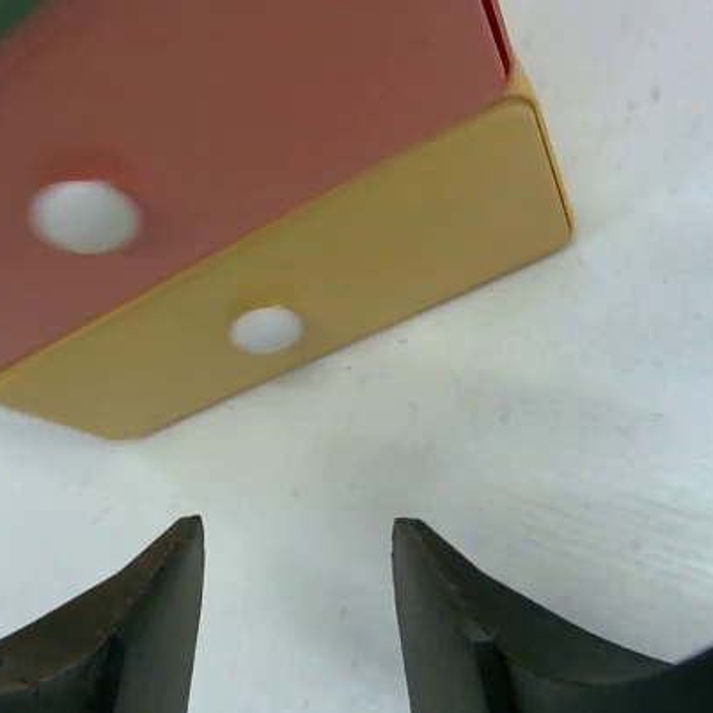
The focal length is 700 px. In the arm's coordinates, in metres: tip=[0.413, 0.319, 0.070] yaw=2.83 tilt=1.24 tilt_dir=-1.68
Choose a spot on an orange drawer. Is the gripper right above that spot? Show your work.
Orange drawer: at (392, 226)
Going straight down, the gripper lands at: (430, 583)
Gap right in the picture ~ 0.019 m (measured in the arm's xy plane; from this camera angle, the point appears left of the landing spot)
Gap up in the picture ~ 0.086 m
Picture right, in the arm's axes = (cos(yaw), sin(yaw)) = (cos(2.83), sin(2.83)) = (-0.952, 0.307)
Picture up, in the arm's axes = (-sin(yaw), cos(yaw)) = (-0.307, -0.952)
Move = gap right * picture right + gap up * picture up = 0.019 * (-0.952, 0.307) + 0.086 * (-0.307, -0.952) = (-0.044, -0.076) m
Goal = tip + move = (0.413, 0.319) + (-0.044, -0.076) = (0.369, 0.243) m
Length of the move = sqrt((-0.044)**2 + (-0.076)**2) = 0.088 m
Lined up (within 0.02 m)? 0.088 >= 0.02, so no
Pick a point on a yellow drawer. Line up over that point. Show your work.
Yellow drawer: at (330, 266)
Going straight down, the gripper lands at: (430, 583)
Gap right in the picture ~ -0.002 m
Gap up in the picture ~ 0.082 m
Picture right, in the arm's axes = (cos(yaw), sin(yaw)) = (cos(2.83), sin(2.83)) = (-0.952, 0.307)
Picture up, in the arm's axes = (-sin(yaw), cos(yaw)) = (-0.307, -0.952)
Move = gap right * picture right + gap up * picture up = -0.002 * (-0.952, 0.307) + 0.082 * (-0.307, -0.952) = (-0.023, -0.079) m
Goal = tip + move = (0.413, 0.319) + (-0.023, -0.079) = (0.390, 0.240) m
Length of the move = sqrt((-0.023)**2 + (-0.079)**2) = 0.082 m
Already lined up (within 0.02 m)? 0.082 >= 0.02, so no
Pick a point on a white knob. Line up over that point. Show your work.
White knob: at (86, 213)
Going straight down, the gripper lands at: (430, 583)
Gap right in the picture ~ -0.028 m
Gap up in the picture ~ 0.068 m
Picture right, in the arm's axes = (cos(yaw), sin(yaw)) = (cos(2.83), sin(2.83)) = (-0.952, 0.307)
Picture up, in the arm's axes = (-sin(yaw), cos(yaw)) = (-0.307, -0.952)
Move = gap right * picture right + gap up * picture up = -0.028 * (-0.952, 0.307) + 0.068 * (-0.307, -0.952) = (0.006, -0.073) m
Goal = tip + move = (0.413, 0.319) + (0.006, -0.073) = (0.419, 0.246) m
Length of the move = sqrt(0.006**2 + (-0.073)**2) = 0.073 m
Already lined up (within 0.02 m)? 0.073 >= 0.02, so no
